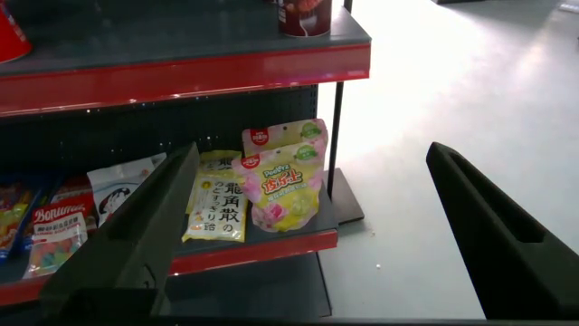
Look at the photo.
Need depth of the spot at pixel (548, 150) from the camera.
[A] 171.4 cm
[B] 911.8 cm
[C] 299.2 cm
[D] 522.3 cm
[A] 171.4 cm
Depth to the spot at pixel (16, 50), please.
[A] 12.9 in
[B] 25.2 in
[A] 12.9 in
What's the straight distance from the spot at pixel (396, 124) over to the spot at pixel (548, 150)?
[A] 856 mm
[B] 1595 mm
[A] 856 mm
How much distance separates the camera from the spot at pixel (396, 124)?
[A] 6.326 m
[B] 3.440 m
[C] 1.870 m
[C] 1.870 m
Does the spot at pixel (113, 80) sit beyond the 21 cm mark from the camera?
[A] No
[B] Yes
[B] Yes
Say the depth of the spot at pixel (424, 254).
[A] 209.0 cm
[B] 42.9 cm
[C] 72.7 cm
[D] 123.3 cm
[D] 123.3 cm
